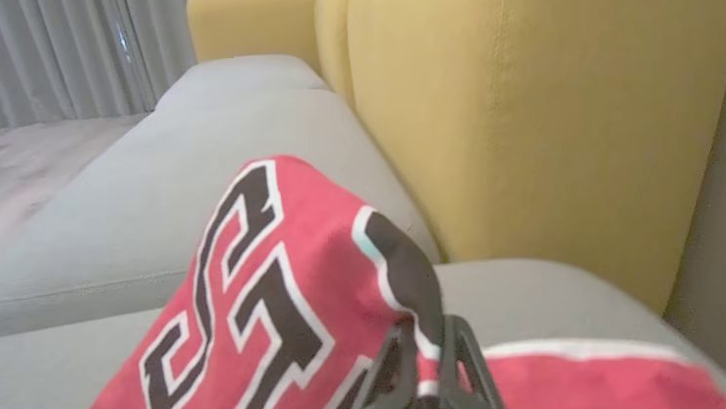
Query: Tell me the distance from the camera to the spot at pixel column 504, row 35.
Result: Approx. 19.2 inches
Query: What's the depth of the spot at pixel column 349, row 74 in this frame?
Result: Approx. 65.3 inches
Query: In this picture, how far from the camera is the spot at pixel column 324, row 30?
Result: Approx. 78.3 inches
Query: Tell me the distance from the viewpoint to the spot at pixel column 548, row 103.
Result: Approx. 19.7 inches
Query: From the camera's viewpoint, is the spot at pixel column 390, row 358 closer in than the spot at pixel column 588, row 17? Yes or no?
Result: Yes
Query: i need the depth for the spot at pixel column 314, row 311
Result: Approx. 3.9 inches
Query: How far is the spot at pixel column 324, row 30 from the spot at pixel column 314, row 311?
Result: Approx. 79.0 inches
